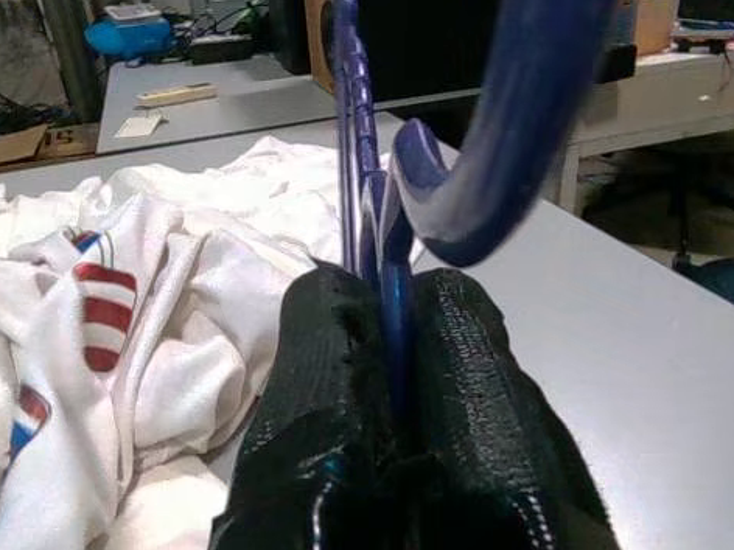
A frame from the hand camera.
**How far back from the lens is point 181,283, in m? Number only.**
0.320

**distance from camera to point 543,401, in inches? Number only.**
2.7

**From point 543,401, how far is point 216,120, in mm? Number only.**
898

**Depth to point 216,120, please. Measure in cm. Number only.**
90.2

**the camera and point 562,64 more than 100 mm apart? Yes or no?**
No.

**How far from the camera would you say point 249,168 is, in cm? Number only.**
67.0

